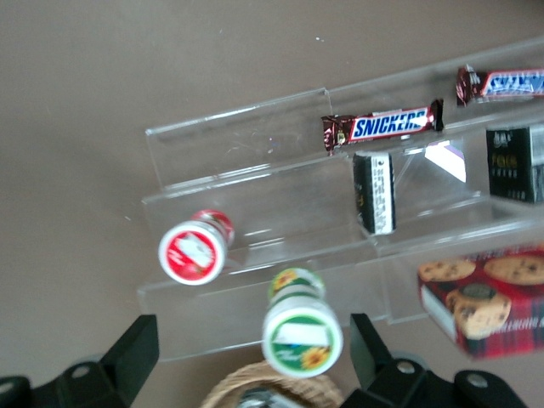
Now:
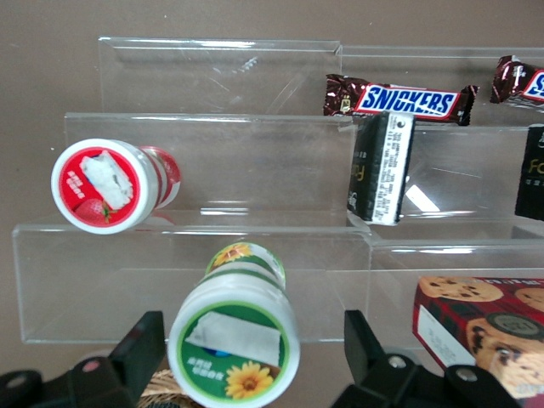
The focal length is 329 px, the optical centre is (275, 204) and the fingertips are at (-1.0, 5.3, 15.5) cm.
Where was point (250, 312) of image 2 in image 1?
[306, 320]
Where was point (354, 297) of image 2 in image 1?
[375, 288]
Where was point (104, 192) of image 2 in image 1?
[194, 258]
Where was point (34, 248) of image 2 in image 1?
[154, 300]
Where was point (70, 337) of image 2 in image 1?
[188, 352]
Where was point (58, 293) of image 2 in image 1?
[175, 325]
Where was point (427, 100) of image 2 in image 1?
[405, 119]
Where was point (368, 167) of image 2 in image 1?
[365, 196]
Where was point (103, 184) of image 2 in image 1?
[192, 253]
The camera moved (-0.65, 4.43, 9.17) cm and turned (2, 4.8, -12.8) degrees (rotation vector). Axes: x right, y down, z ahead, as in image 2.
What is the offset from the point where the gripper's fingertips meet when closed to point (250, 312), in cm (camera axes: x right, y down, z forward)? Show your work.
Same point in image 1: (306, 320)
Lens distortion: small
Corrected for the turn = (306, 320) rotated by (-2, -4.8, 12.8) degrees = (251, 334)
Parallax in y = 334 - 312 = 22 px
Pixels from centre = 334 - 204 = 130 px
Depth = (focal length * move down - pixels from centre * move ahead) / parallax = (329 * 4.43 - 130 * 9.17) / 22 = (1457.47 - 1192.1) / 22 = 265.37 / 22 = 12.1 cm
Right of the camera = (x - centre x) * depth / focal length = (250 - 275) * 12.1 / 329 = -0.9 cm
Down from the camera = (y - centre y) * depth / focal length = (312 - 204) * 12.1 / 329 = 4.0 cm
From the fingertips = (right, down, depth) - fingertips = (-0.9, 4.0, 12.1) - (-1.0, 5.3, 15.5) = (0.1, -1.3, -3.4) cm
Between the fingers? maybe
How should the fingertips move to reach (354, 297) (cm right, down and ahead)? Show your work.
Same point in image 1: (375, 288)
Lens distortion: small
Corrected for the turn = (375, 288) rotated by (-2, -4.8, 12.8) degrees = (325, 315)
Parallax in x = 325 - 354 = -29 px
Pixels from centre = 325 - 275 = 50 px
Depth = (focal length * move right - pixels from centre * move ahead) / parallax = (329 * (-0.65) - 50 * 9.17) / (-29) = (-213.85 - 458.5) / (-29) = -672.35 / (-29) = 23.2 cm
Right of the camera = (x - centre x) * depth / focal length = (354 - 275) * 23.2 / 329 = 5.6 cm
Down from the camera = (y - centre y) * depth / focal length = (297 - 204) * 23.2 / 329 = 6.6 cm
From the fingertips = (right, down, depth) - fingertips = (5.6, 6.6, 23.2) - (-1.0, 5.3, 15.5) = (6.6, 1.3, 7.7) cm
Between the fingers? no
